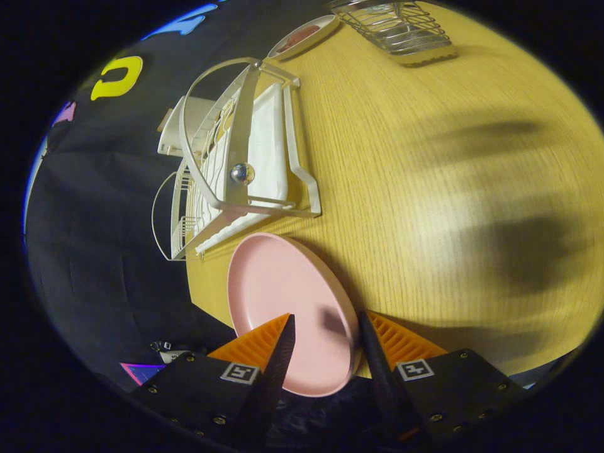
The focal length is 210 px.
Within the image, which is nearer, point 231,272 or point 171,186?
point 231,272

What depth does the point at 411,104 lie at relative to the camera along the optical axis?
11.6 centimetres

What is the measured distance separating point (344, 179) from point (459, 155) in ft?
0.304

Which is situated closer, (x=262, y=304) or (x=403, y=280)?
(x=403, y=280)

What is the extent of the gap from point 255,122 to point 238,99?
151mm

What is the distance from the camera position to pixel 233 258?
239 millimetres

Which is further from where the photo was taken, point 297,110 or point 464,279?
point 297,110

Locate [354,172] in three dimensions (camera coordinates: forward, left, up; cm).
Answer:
(15.4, -4.0, 4.9)

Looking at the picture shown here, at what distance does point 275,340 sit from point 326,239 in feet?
0.329

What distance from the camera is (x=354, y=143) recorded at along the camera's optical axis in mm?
157

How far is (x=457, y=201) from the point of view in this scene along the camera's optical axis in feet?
0.308

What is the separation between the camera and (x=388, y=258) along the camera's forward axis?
0.127m

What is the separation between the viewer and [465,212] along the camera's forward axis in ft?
0.295

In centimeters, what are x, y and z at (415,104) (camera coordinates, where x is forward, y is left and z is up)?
(11.3, -8.2, 11.1)

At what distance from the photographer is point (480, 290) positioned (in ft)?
0.254

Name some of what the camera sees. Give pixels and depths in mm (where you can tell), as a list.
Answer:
- dish rack [240,157]: 141 mm
- pale wooden table [422,157]: 111 mm
- basket [400,28]
- pink plate [287,302]: 198 mm
- small shallow dish [302,34]

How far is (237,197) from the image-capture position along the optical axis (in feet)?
0.426

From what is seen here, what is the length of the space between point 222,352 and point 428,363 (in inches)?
3.91
